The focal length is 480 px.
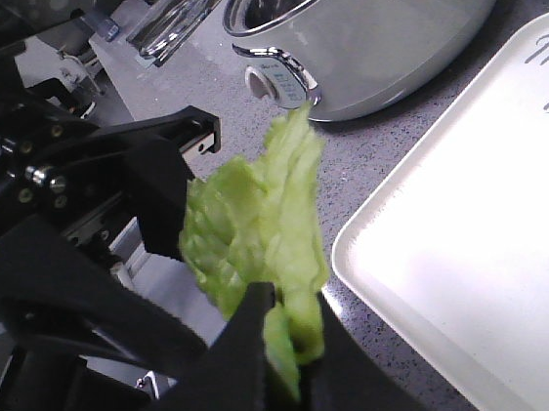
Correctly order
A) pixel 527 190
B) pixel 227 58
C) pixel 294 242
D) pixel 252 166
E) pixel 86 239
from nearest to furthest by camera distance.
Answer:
1. pixel 294 242
2. pixel 252 166
3. pixel 86 239
4. pixel 527 190
5. pixel 227 58

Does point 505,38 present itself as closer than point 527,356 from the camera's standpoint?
No

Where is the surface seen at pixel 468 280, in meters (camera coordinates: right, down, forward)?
(0.117, 0.045, 0.292)

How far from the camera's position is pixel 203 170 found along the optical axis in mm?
626

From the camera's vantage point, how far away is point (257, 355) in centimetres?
8.3

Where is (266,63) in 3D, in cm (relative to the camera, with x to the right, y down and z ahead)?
(-0.7, -12.3, 41.9)

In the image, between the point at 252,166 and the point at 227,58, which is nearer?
the point at 252,166

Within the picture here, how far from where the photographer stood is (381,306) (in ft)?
1.06

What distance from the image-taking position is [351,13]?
0.35 meters

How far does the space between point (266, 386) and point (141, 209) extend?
13.3 cm

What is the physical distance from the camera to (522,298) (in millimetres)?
266

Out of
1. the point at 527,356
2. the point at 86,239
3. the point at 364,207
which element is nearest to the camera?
the point at 86,239

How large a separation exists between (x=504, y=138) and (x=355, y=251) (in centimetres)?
13.4

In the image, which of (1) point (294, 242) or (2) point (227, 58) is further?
(2) point (227, 58)

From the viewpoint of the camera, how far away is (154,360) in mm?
143

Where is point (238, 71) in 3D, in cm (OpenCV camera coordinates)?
(-5.6, -21.0, 76.2)

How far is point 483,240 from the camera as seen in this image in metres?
0.30

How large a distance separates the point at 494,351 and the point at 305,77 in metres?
0.25

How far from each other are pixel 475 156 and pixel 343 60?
0.412ft

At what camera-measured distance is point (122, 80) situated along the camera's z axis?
1234 mm

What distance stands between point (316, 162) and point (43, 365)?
0.33m

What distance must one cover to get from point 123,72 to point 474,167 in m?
1.12

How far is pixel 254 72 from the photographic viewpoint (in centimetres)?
43.7
